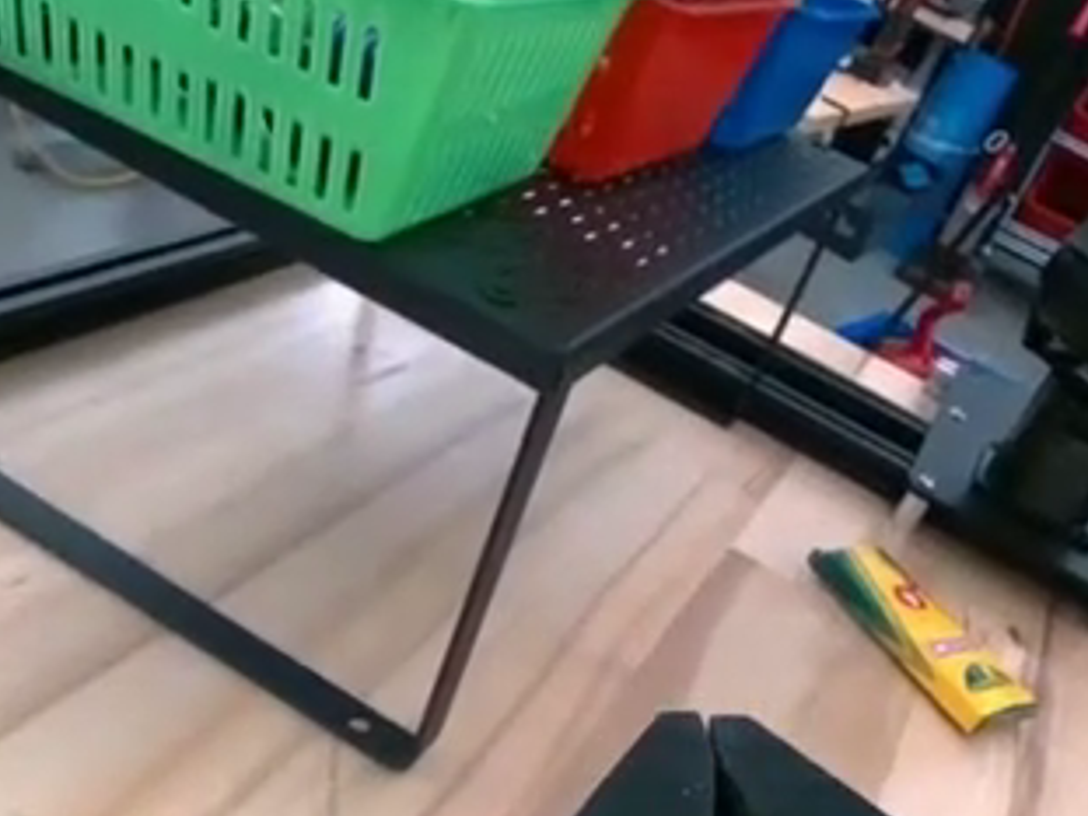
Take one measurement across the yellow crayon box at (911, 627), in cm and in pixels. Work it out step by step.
Physical span: about 9.6 cm
Opposite edges: (834, 550), (1000, 716)
Span in pixels = sqrt((1000 - 834)^2 + (716 - 550)^2) = 235 px
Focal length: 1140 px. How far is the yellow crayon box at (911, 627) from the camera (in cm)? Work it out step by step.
Distance from the camera = focal length * physical span / span in pixels = 1140 * 9.6 / 235 = 46.6 cm
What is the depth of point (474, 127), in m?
0.251
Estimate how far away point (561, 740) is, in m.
0.350
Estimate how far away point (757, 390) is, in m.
0.570
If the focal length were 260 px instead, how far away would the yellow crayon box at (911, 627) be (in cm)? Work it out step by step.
Distance from the camera = focal length * physical span / span in pixels = 260 * 9.6 / 235 = 10.6 cm
